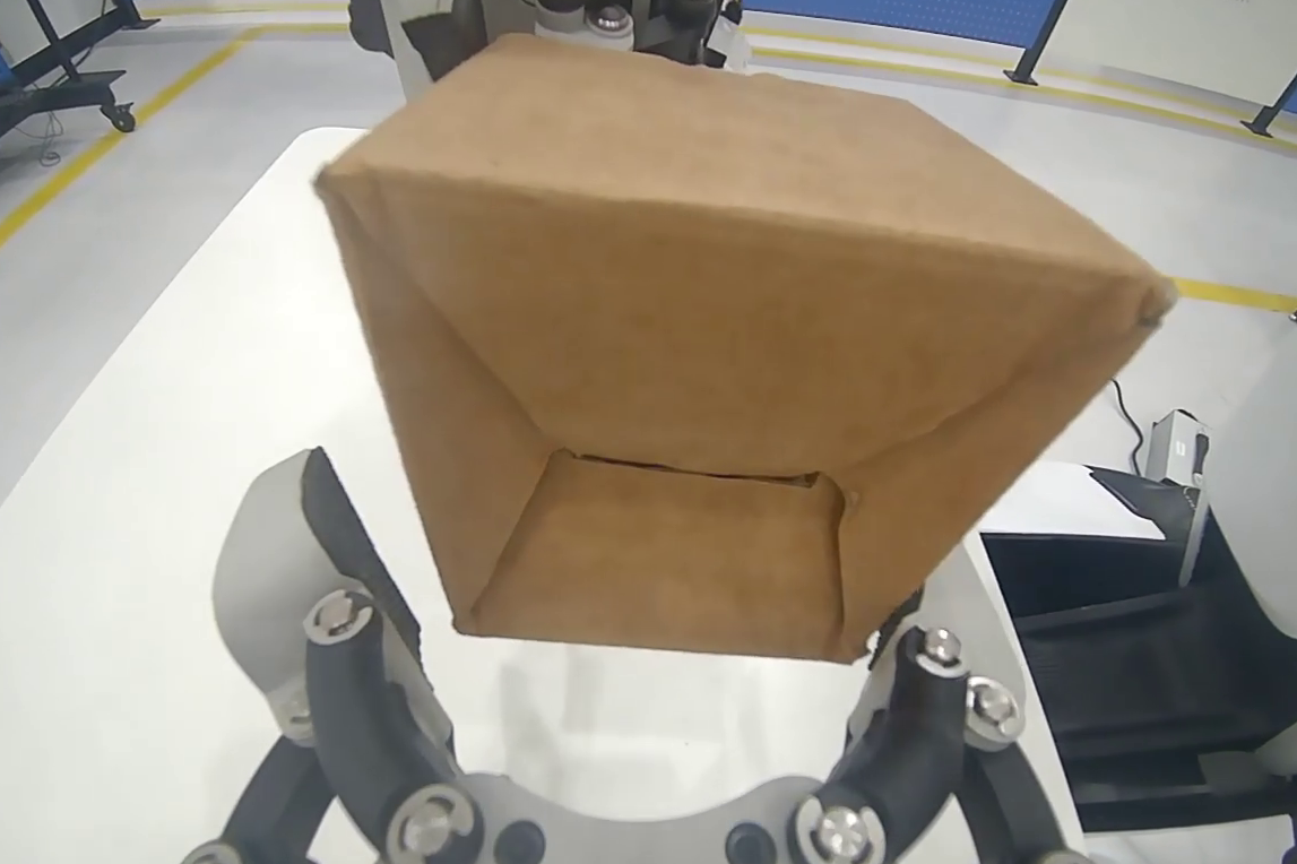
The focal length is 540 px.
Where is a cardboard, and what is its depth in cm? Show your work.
Position in the image: (715, 352)
Opposite edges: (360, 313), (1065, 423)
Size in pixels = sqrt((1065 - 360)^2 + (423 - 313)^2) = 714 px
Real size: about 7.8 cm
Depth = focal length * real size / size in pixels = 540 * 7.8 / 714 = 5.9 cm
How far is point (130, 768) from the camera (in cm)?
22.3
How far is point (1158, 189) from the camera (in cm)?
202.8
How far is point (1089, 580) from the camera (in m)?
0.65
